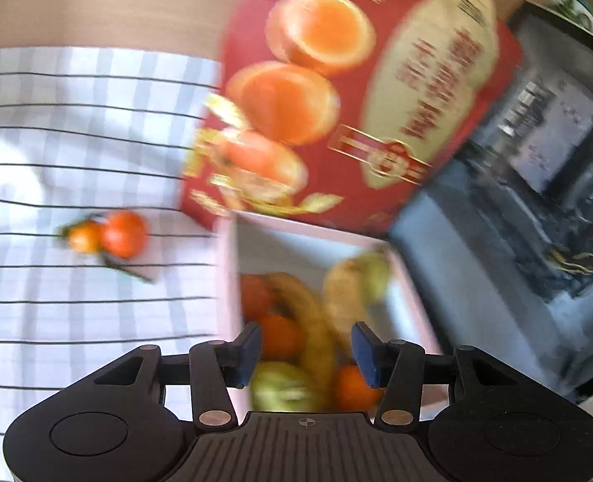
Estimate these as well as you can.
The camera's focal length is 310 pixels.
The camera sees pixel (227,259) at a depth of 24 cm.
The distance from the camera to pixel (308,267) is 34 cm.
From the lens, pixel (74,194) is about 24 cm away.
